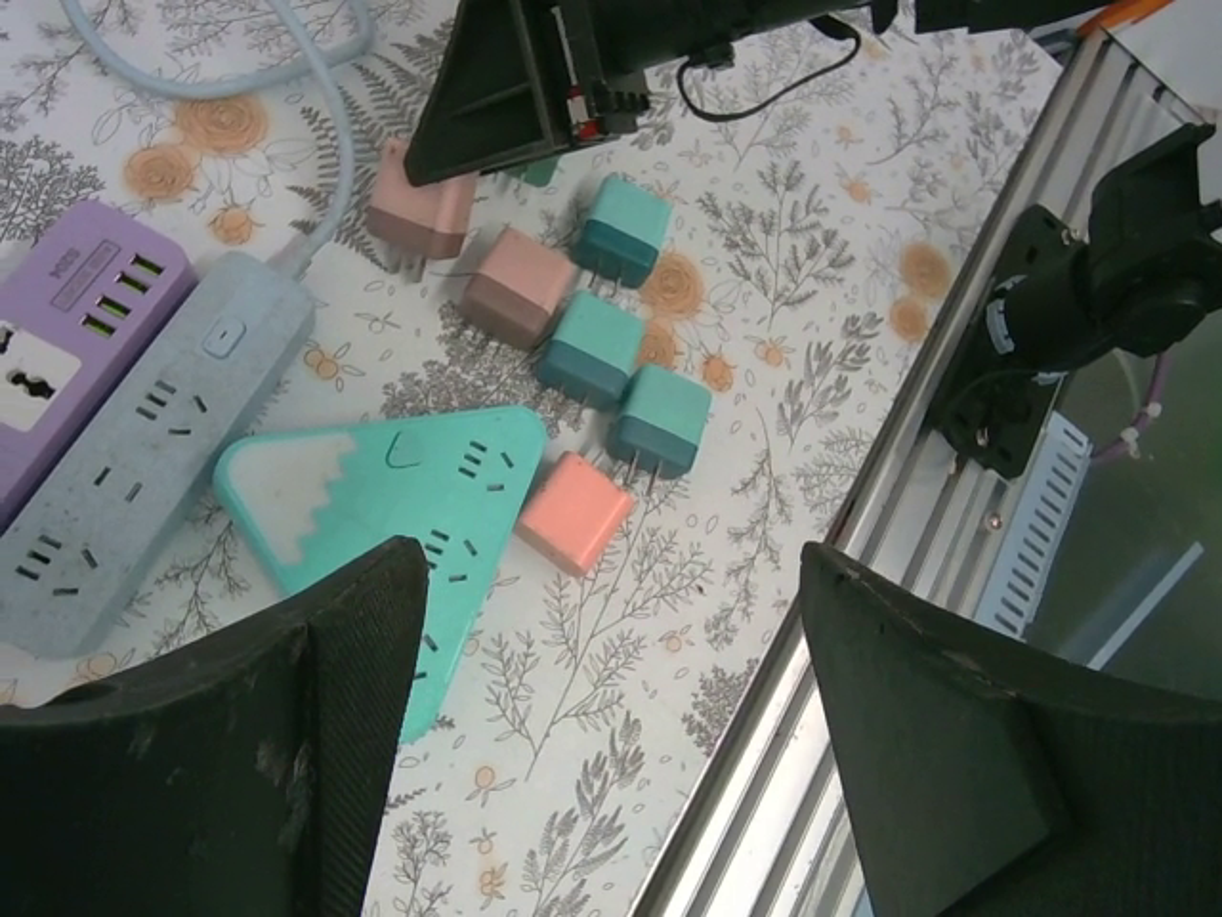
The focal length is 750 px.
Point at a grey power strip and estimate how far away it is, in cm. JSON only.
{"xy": [79, 553], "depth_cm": 27.6}
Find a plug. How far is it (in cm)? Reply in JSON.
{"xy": [510, 300], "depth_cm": 35.5}
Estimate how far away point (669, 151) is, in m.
0.44
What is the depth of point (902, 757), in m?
0.09
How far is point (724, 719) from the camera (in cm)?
36.7
